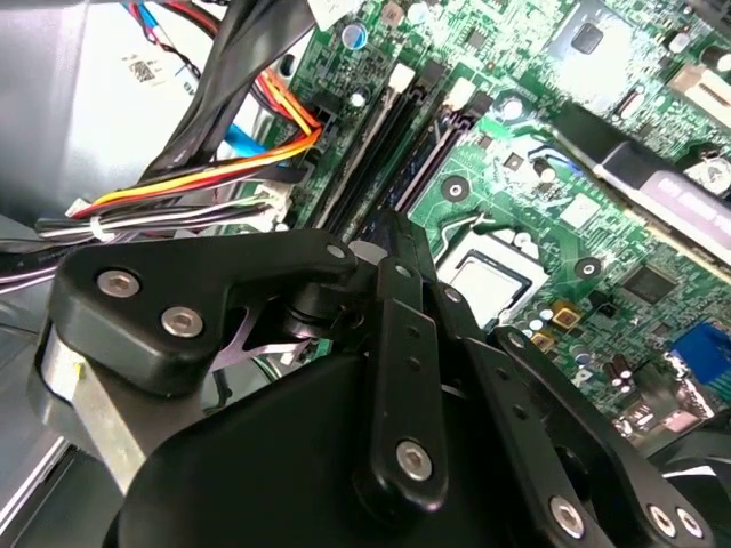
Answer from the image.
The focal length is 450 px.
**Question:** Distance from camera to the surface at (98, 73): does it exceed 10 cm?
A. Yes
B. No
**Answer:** A

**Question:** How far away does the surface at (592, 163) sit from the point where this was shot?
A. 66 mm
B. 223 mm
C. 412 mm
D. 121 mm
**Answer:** D

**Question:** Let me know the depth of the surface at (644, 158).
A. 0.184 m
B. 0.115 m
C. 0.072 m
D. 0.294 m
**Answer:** B

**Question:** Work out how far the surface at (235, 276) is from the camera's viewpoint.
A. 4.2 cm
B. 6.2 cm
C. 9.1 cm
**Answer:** C

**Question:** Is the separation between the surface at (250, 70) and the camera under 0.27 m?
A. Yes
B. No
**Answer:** A

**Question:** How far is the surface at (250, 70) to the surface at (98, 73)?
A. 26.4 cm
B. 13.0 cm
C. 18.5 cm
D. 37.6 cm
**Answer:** B

